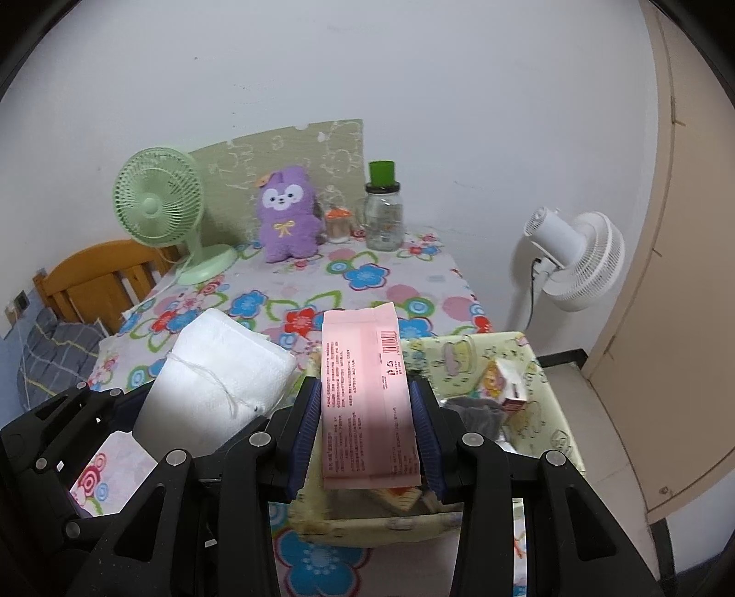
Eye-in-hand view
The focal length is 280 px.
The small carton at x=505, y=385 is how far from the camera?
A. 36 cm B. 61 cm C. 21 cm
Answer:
C
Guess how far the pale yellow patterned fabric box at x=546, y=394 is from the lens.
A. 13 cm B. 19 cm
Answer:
B
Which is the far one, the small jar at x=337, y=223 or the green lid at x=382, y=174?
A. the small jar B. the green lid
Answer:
A
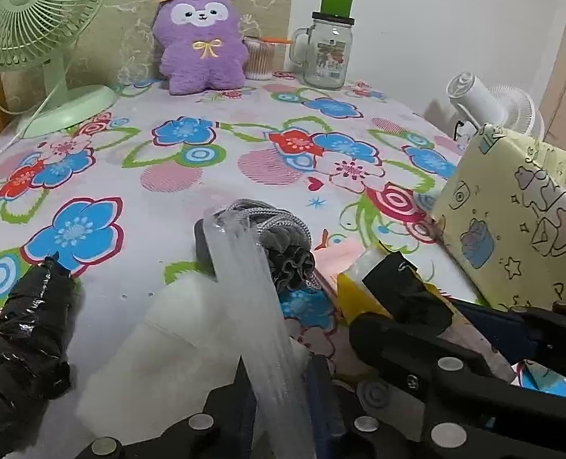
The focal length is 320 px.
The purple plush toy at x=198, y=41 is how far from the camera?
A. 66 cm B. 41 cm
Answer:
B
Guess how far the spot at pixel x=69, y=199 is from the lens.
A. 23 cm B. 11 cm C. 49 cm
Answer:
A
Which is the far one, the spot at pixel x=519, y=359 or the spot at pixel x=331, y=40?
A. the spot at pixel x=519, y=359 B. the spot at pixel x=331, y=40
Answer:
B
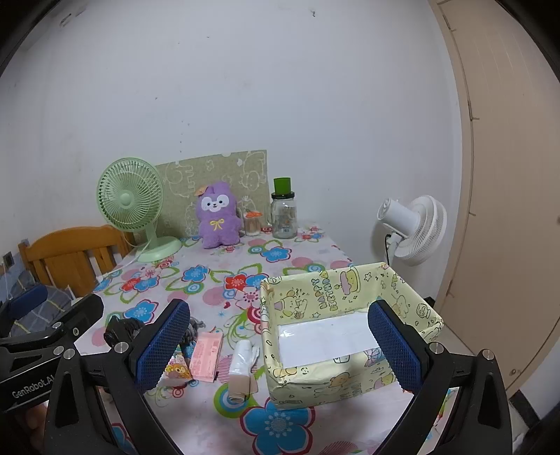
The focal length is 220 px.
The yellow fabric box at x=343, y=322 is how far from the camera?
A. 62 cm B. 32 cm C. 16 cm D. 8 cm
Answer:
B
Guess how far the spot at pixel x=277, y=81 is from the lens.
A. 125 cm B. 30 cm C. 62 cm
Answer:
C
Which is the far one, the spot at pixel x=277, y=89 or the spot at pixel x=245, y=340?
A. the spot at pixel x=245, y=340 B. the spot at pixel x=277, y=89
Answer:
B
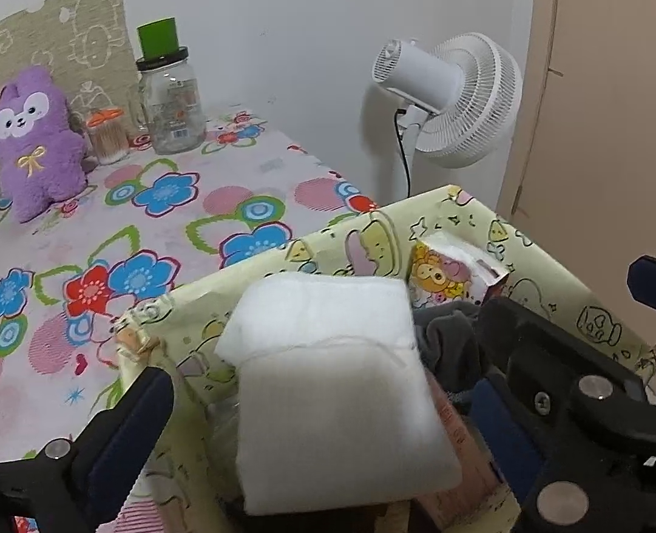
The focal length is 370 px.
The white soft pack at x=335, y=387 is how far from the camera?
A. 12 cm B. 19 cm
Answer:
A
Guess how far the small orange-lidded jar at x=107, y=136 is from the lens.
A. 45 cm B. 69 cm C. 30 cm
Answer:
A
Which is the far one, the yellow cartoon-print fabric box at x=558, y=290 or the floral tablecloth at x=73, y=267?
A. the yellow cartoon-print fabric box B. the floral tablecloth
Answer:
B
